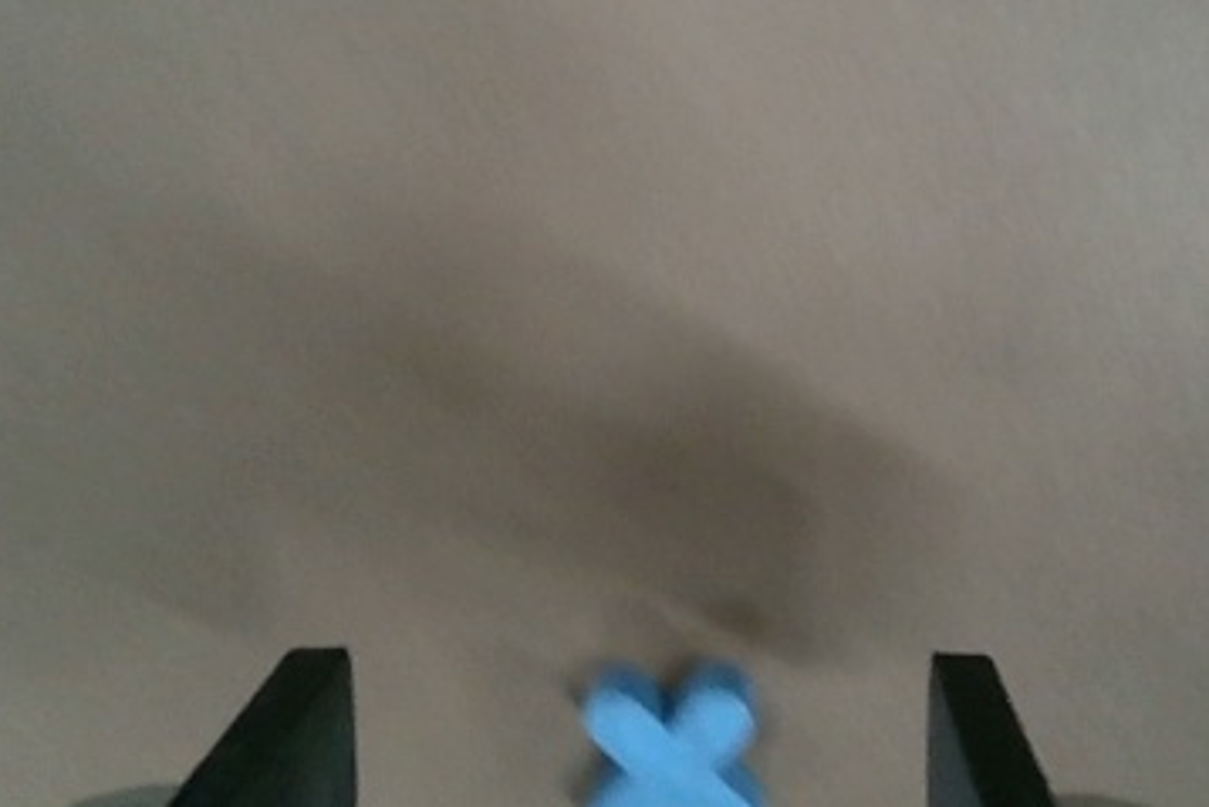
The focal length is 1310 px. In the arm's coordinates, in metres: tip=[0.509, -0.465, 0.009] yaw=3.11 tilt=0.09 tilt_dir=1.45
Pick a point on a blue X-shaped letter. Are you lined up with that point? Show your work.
Blue X-shaped letter: at (673, 768)
Spot straight below the gripper: (643, 708)
Offset right in the picture ~ 0.003 m
Offset up in the picture ~ -0.009 m
Picture right, in the arm's axes = (cos(yaw), sin(yaw)) = (cos(3.11), sin(3.11)) = (-1.000, 0.032)
Picture up, in the arm's axes = (-sin(yaw), cos(yaw)) = (-0.032, -1.000)
Move = offset right * picture right + offset up * picture up = 0.003 * (-1.000, 0.032) + (-0.009) * (-0.032, -1.000) = (-0.003, 0.009) m
New position = tip + move = (0.509, -0.465) + (-0.003, 0.009) = (0.506, -0.456) m
Length of the move = sqrt((-0.003)**2 + 0.009**2) = 0.009 m
Lined up (within 0.02 m)? 0.009 < 0.02, so yes
